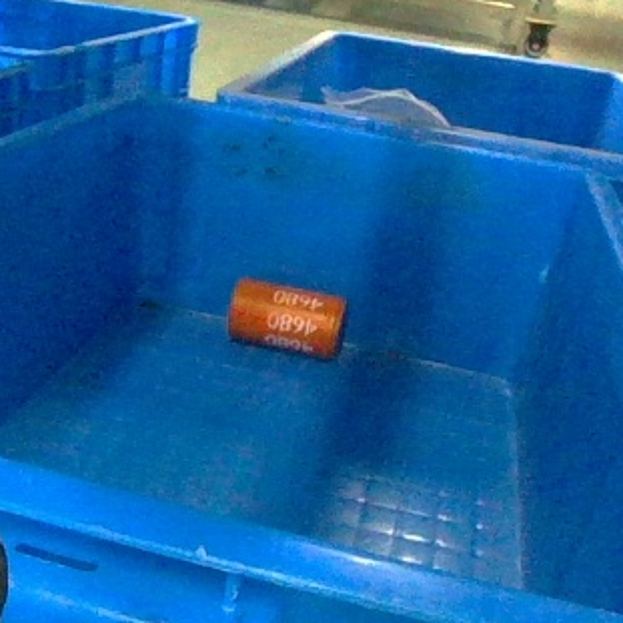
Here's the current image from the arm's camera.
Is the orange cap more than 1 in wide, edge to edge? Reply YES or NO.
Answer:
YES
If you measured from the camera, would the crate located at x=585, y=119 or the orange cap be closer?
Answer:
orange cap
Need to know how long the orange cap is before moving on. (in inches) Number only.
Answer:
3.1
